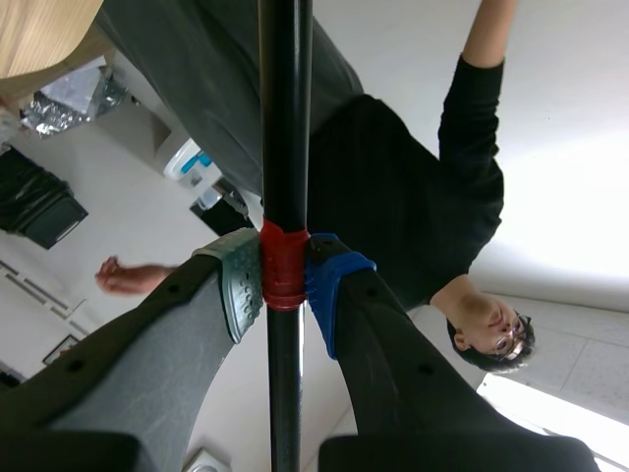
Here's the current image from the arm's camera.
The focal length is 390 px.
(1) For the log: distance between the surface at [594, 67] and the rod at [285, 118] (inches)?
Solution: 56.3in
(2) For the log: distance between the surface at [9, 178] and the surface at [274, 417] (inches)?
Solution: 86.3in
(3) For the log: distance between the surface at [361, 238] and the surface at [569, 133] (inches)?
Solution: 42.2in
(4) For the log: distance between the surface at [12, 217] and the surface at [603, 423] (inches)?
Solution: 109.6in
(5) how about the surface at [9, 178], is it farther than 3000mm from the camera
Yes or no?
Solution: no
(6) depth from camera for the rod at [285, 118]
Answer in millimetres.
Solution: 104mm
